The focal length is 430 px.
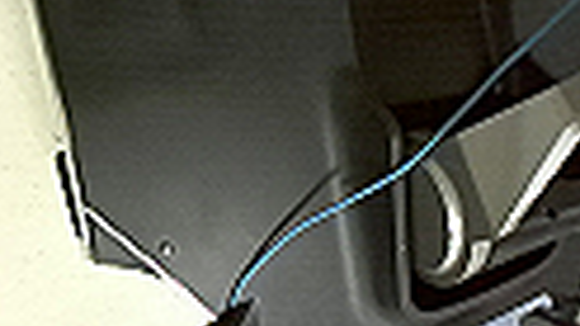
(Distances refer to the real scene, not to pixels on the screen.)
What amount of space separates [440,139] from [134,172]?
22.4 centimetres

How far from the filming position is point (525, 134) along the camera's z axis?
0.262 m

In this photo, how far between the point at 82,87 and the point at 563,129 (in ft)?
1.019

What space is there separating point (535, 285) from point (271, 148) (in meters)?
0.344

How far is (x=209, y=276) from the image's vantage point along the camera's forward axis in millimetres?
330

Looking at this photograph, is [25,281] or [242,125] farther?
[25,281]

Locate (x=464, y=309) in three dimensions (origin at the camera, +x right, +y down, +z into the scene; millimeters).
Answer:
(156, 131, 378)

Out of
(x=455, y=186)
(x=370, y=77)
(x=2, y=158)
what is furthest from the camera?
(x=2, y=158)

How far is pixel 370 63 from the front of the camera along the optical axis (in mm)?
387

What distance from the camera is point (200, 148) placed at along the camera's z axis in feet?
1.065

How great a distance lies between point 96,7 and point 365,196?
0.237 metres

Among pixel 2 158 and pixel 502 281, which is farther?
pixel 2 158

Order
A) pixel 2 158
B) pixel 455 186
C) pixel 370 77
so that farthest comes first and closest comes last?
pixel 2 158 > pixel 370 77 > pixel 455 186

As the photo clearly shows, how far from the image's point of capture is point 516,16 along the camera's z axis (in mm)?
420

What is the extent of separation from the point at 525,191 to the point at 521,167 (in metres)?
0.016

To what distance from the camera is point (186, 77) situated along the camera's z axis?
318 mm

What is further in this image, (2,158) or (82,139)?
(2,158)

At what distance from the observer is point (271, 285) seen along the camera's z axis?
34.2 cm

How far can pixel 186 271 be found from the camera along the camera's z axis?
32.5cm

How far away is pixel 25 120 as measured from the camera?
1.765 ft

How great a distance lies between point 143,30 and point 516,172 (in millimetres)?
272

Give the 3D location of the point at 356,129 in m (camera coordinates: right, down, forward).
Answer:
(0.053, -0.026, 0.338)

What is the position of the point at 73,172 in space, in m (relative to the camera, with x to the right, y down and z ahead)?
(-0.146, 0.006, 0.302)
